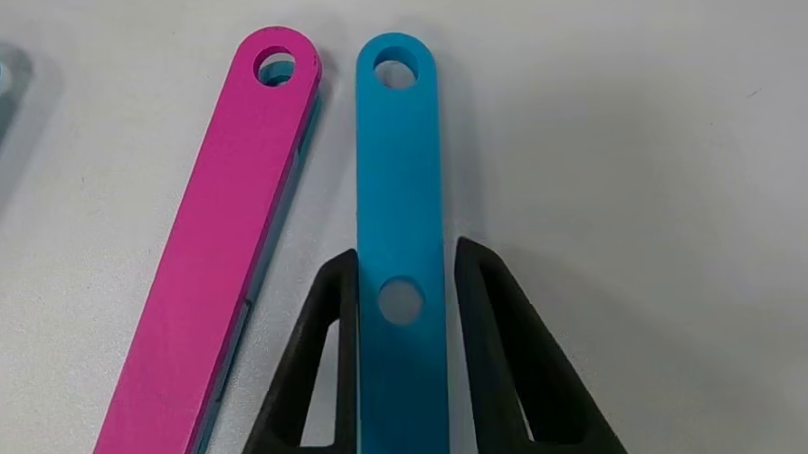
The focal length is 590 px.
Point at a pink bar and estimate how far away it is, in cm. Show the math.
Position in the image: (148, 437)
Endpoints: (147, 300), (231, 329)
Size in the image = sqrt((231 - 147)^2 + (329 - 300)^2) = 89 px
Actual size ≈ 2.0 cm
Distance from the camera = focal length * actual size / size in the image = 590 * 2.0 / 89 = 13.3 cm
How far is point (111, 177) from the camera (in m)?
0.143
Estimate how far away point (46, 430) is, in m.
0.139
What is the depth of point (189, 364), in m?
0.126
